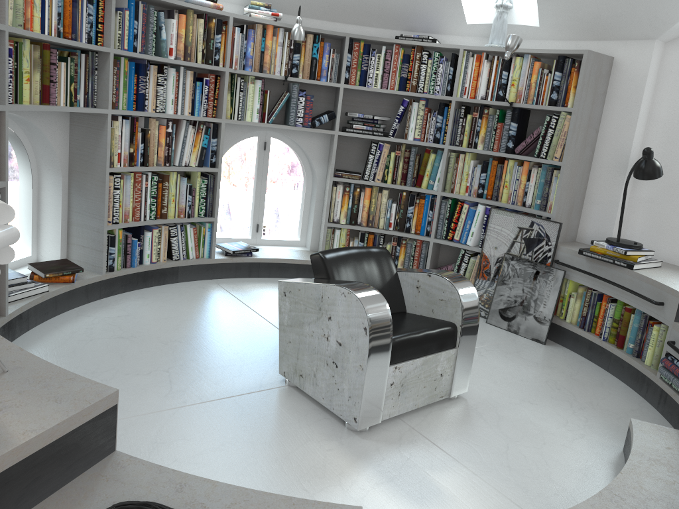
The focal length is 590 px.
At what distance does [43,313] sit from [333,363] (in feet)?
6.21

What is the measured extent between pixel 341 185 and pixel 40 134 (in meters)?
2.27

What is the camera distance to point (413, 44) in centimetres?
466

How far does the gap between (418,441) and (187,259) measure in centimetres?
256

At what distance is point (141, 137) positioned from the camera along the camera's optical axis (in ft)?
13.4

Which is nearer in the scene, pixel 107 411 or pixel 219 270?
pixel 107 411

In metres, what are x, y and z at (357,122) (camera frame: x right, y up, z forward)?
(0.15, 0.95, 4.88)

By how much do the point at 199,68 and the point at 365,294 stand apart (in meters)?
2.62

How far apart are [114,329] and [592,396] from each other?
2870 millimetres

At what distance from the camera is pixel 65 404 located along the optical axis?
140cm

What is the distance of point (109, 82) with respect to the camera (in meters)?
3.73

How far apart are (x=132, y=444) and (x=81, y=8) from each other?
2.58m

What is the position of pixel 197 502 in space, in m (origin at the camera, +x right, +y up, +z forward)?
(-0.33, -0.62, 1.38)

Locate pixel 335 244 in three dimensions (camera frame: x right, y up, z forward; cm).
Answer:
(-4, -7, 507)

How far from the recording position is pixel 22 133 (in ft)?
12.4

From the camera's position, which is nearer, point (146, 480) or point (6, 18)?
point (146, 480)

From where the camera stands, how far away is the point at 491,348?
13.1 feet

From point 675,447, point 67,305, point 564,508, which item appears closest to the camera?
point 564,508

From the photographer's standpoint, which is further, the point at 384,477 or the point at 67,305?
the point at 67,305

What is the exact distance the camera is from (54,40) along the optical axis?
3250mm

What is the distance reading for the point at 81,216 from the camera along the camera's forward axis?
13.1ft

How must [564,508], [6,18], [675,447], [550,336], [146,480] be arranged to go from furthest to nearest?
[550,336]
[6,18]
[675,447]
[564,508]
[146,480]

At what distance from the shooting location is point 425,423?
290 centimetres
